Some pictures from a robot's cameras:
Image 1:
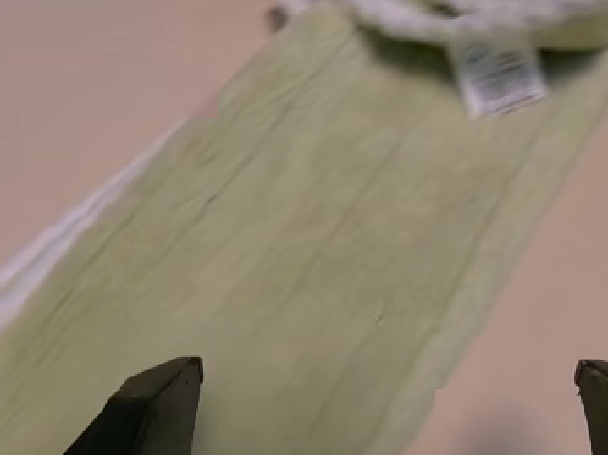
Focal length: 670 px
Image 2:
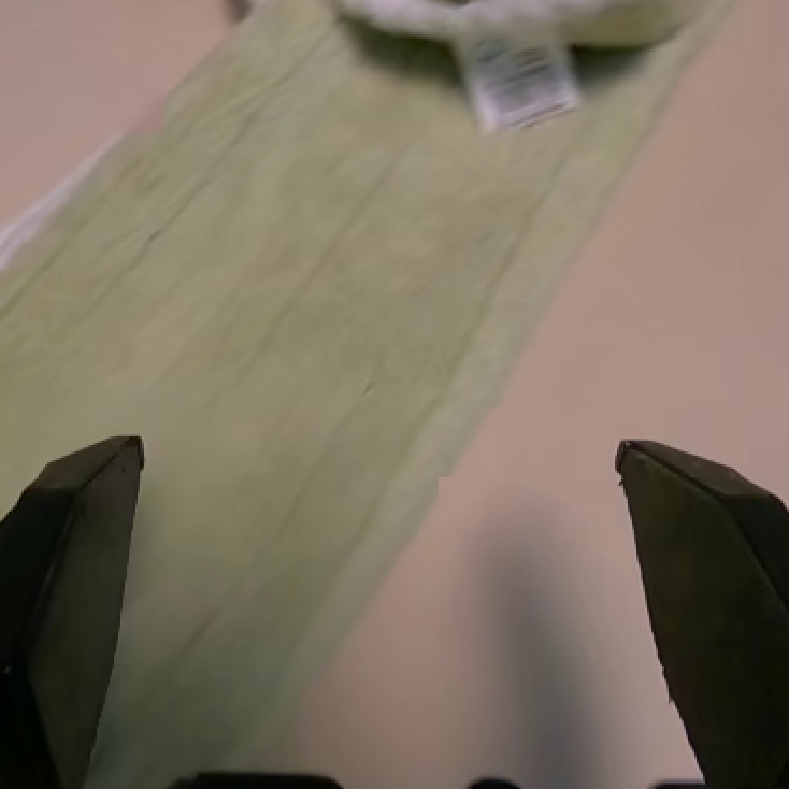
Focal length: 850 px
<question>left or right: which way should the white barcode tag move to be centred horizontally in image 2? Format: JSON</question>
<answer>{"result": "left"}</answer>
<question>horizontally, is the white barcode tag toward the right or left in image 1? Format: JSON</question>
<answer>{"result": "right"}</answer>
